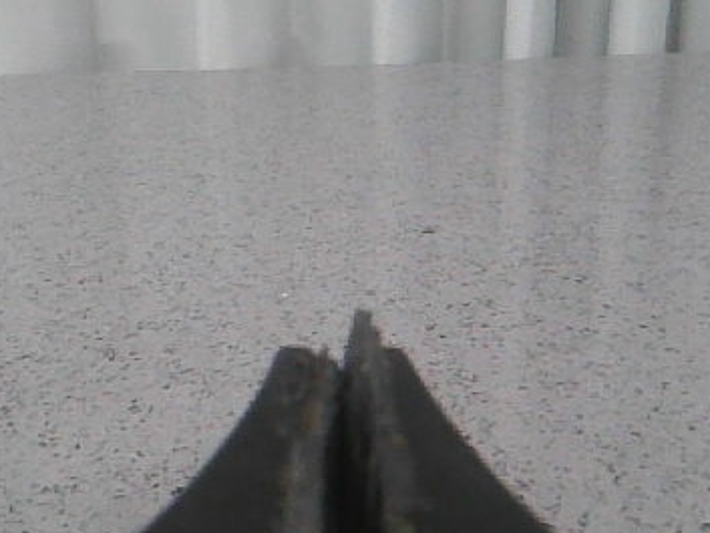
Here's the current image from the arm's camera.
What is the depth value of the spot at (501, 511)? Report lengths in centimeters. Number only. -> 8.3
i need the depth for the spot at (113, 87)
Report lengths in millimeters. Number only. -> 687
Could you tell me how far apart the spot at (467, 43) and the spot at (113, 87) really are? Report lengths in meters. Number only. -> 0.272
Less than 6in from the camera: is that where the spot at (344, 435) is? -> yes
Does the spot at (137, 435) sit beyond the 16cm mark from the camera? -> yes
